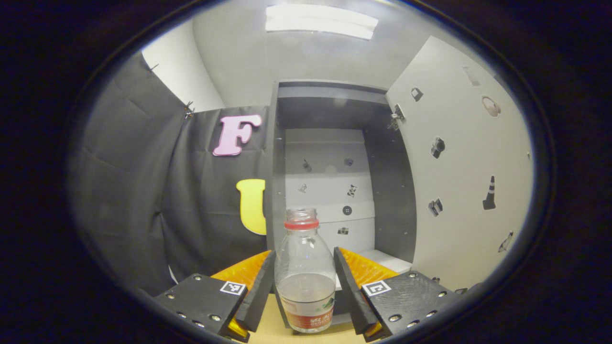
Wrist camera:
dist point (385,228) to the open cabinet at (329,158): 15.7in.
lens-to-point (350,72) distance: 64.2in.
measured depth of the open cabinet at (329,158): 25.5in.
